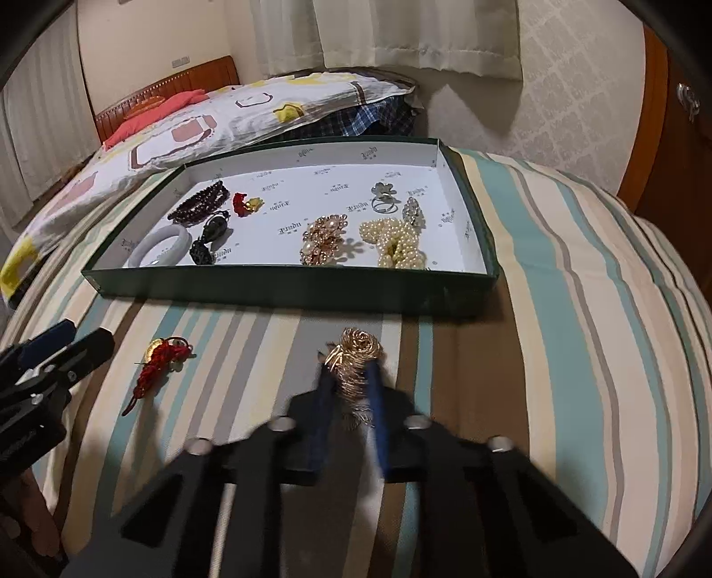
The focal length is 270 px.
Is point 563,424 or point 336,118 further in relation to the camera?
point 336,118

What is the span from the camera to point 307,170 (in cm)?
27.9

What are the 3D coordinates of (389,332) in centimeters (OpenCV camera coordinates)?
(2.2, 1.5, 14.3)

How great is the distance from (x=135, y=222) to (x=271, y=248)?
192mm

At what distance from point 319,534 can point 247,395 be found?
0.077 metres

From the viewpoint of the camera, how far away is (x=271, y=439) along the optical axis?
67mm

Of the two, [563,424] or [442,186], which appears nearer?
[563,424]

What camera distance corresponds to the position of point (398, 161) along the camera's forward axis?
0.268 m

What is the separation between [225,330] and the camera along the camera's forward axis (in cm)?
15.3

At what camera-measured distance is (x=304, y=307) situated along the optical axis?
0.508ft

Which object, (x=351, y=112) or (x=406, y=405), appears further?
(x=351, y=112)

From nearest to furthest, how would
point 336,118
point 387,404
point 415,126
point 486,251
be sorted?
point 387,404
point 486,251
point 336,118
point 415,126

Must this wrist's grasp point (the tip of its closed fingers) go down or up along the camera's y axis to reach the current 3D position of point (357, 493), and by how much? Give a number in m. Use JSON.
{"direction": "down", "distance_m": 0.042}

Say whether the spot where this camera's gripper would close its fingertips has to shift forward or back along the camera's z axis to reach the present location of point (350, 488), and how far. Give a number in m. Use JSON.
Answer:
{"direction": "back", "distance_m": 0.033}

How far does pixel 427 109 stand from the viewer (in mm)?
739

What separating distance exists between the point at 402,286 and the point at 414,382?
46 mm

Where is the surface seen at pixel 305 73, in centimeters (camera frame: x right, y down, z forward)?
(-20.2, -112.4, 95.3)

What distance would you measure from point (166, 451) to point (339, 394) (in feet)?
0.331

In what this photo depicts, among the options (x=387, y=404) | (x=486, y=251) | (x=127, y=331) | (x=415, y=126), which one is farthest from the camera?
(x=415, y=126)

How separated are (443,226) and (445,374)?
121mm

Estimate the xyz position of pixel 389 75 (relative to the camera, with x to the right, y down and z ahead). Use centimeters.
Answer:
(15.1, -82.3, 71.2)

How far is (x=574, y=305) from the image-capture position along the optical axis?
0.139 metres

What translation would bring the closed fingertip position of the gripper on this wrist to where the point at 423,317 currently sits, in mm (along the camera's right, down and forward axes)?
(41, -29, 17)

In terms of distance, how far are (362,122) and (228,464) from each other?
33.58 inches

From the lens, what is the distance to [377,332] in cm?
14.3

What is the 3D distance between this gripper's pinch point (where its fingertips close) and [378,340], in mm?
26

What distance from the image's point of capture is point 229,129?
1.829 ft
